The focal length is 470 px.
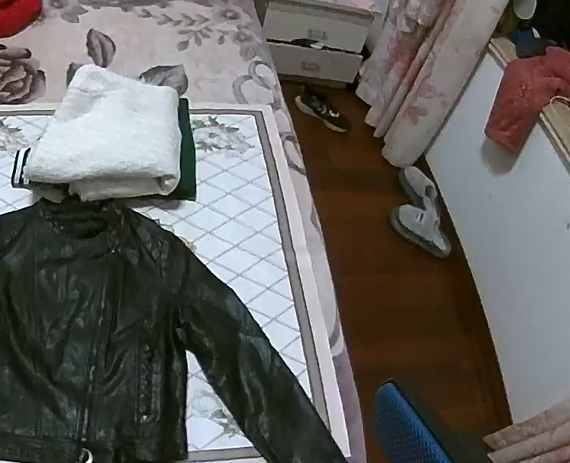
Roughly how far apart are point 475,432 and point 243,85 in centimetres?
129.1

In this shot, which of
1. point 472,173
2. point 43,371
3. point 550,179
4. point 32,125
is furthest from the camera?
point 472,173

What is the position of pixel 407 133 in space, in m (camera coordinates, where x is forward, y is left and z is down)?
(1.845, -0.512, -0.394)

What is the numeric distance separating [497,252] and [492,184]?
0.234m

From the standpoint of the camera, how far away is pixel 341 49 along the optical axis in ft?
6.531

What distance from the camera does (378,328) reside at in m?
1.480

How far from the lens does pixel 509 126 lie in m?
1.393

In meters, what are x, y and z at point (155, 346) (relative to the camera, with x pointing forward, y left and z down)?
(0.771, 0.220, 0.200)

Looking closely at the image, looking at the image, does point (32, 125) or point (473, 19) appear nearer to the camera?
point (32, 125)

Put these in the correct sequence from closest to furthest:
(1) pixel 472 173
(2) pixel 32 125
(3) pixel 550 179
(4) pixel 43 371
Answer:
(4) pixel 43 371, (2) pixel 32 125, (3) pixel 550 179, (1) pixel 472 173

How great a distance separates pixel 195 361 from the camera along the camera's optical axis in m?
0.784

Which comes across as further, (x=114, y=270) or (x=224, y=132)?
(x=224, y=132)

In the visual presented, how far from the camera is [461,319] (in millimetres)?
1598

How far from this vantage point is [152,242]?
2.849 feet

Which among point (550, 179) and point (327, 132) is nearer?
point (550, 179)

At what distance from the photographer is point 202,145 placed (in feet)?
3.547

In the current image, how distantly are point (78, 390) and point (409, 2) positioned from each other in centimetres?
160.3

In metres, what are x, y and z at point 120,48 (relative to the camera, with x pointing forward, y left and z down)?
(1.243, 0.461, -0.546)

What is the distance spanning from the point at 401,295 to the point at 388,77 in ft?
2.927

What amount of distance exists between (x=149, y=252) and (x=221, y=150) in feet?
1.115

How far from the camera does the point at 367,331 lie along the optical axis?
1.463 meters

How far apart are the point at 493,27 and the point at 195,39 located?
1.037 m

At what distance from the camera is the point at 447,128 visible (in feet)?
5.890
